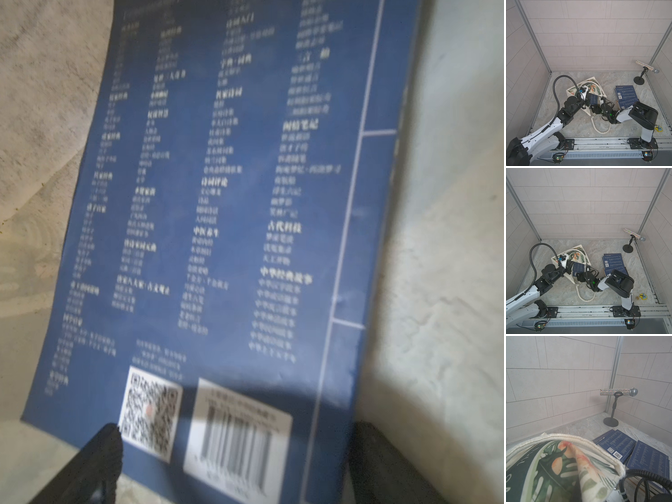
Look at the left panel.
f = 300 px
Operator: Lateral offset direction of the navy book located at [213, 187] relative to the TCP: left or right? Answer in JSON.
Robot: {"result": "left"}
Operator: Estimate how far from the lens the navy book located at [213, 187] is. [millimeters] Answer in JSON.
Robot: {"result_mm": 115}
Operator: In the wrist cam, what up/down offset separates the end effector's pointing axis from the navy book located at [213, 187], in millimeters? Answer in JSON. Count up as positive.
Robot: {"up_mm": 59}
